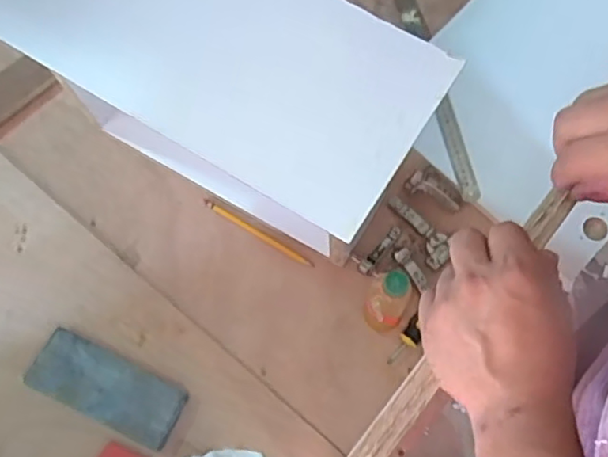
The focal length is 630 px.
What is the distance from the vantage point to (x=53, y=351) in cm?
83.8

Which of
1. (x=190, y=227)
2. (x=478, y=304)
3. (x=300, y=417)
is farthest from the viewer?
(x=190, y=227)

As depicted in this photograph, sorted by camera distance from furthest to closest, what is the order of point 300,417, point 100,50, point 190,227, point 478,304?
point 190,227, point 300,417, point 100,50, point 478,304

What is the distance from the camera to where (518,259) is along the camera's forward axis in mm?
361

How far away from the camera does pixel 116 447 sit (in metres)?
0.801

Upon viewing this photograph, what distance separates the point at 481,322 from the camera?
1.174ft

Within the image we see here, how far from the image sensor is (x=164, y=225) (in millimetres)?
901

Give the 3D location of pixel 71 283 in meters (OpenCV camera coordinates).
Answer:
(-0.320, 0.076, 0.887)

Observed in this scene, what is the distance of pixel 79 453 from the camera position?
0.819 meters

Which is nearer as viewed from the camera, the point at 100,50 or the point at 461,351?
the point at 461,351

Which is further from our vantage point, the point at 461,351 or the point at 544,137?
the point at 544,137

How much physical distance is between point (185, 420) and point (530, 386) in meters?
0.567

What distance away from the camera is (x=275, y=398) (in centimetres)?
81.9

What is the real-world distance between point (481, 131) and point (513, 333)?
58.0 centimetres

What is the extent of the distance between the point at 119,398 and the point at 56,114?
417 millimetres

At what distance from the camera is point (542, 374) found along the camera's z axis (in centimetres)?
34.4

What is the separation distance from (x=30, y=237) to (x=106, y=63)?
0.435 meters

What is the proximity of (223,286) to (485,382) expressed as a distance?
1.826ft

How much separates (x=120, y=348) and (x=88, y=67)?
16.41 inches

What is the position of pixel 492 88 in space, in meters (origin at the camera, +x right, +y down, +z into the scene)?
(0.267, -0.198, 0.878)

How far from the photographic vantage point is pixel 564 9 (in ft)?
2.985

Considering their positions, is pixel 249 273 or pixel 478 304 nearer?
pixel 478 304

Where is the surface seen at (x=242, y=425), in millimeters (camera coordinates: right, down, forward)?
(-80, 256, 809)
